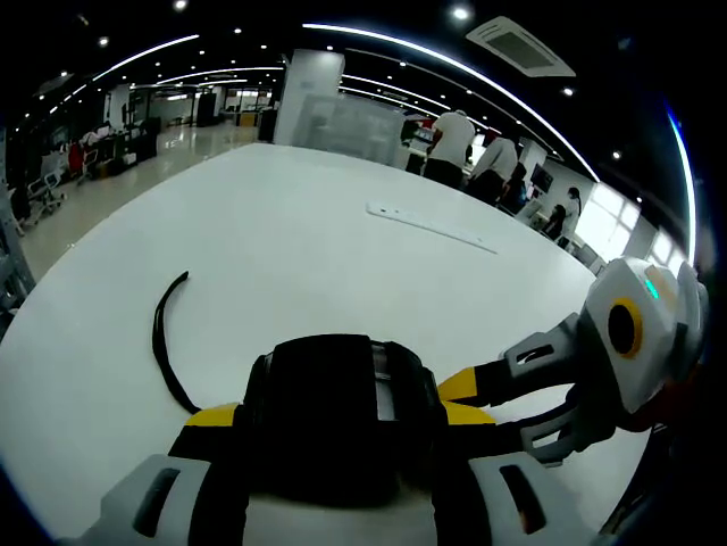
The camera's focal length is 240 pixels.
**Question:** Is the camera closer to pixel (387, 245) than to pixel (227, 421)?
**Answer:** no

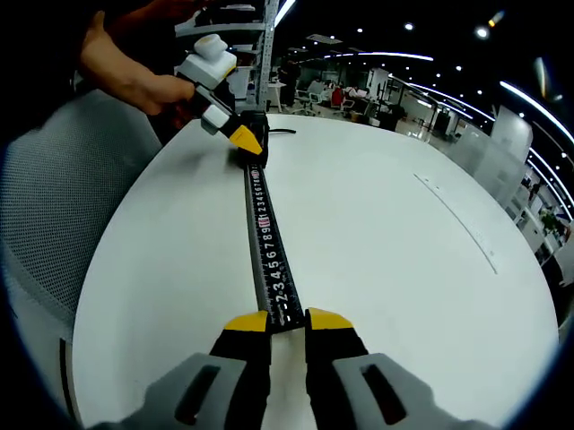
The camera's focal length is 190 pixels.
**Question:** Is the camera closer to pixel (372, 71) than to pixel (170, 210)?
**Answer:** no

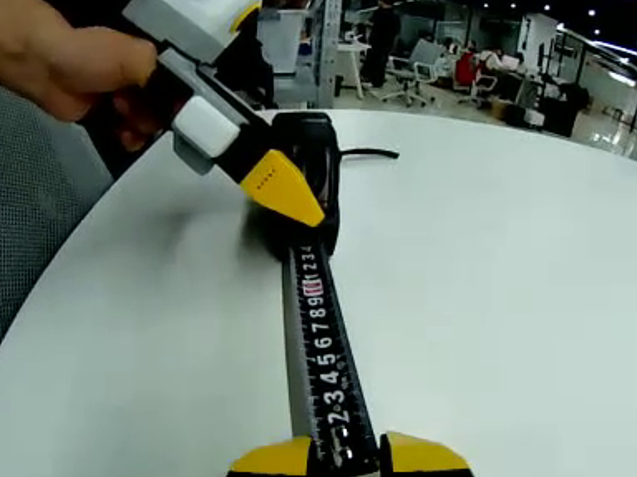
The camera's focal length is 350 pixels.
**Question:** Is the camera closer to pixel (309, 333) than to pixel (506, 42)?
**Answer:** yes

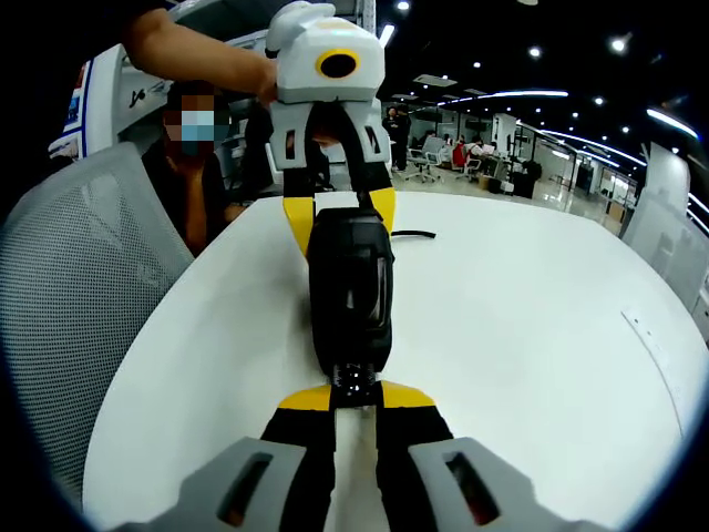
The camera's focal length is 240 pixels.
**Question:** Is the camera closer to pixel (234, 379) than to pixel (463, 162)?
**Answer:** yes

